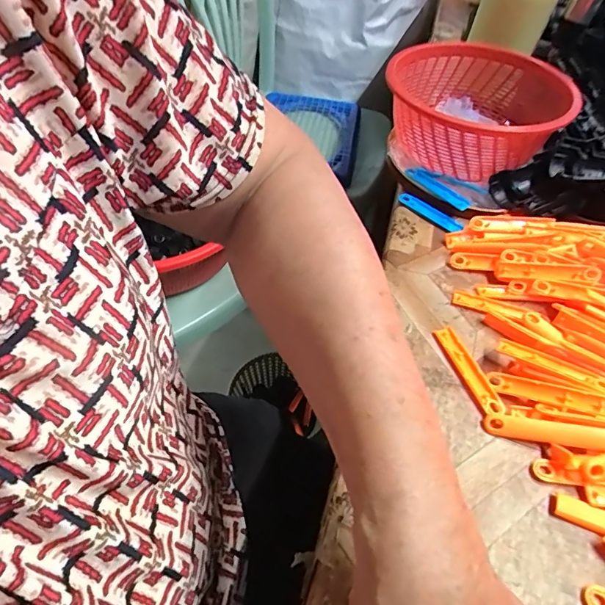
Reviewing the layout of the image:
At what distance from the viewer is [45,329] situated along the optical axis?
6.37 inches

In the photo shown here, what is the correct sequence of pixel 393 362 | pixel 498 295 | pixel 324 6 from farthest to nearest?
1. pixel 324 6
2. pixel 498 295
3. pixel 393 362

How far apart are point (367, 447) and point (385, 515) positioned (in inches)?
1.00

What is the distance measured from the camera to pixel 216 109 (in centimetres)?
22.6

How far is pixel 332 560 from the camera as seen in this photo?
0.242 m

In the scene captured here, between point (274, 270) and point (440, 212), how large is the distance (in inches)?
9.41

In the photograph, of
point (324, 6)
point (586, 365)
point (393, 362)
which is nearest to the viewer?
point (393, 362)

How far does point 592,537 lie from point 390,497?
178 millimetres

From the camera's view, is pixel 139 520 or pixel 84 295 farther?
pixel 139 520

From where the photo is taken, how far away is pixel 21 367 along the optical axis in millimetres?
154

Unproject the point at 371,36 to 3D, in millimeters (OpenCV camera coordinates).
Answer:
(157, -607, 1005)

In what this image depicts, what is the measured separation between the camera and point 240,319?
1222 millimetres

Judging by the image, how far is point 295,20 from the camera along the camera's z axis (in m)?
1.039

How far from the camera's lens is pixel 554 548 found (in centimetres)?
25.4

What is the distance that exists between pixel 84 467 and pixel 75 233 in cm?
9.5

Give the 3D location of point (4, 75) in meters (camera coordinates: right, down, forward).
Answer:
(-0.106, -0.080, 0.156)

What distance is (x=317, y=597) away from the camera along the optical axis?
23.1cm

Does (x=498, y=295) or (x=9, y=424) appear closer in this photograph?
(x=9, y=424)

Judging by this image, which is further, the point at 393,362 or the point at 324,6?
the point at 324,6

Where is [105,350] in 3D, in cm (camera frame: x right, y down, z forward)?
(-8.3, 2.0, 18.6)

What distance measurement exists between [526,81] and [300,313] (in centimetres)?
42.2

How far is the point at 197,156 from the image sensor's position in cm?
23.0

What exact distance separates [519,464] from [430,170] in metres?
0.286
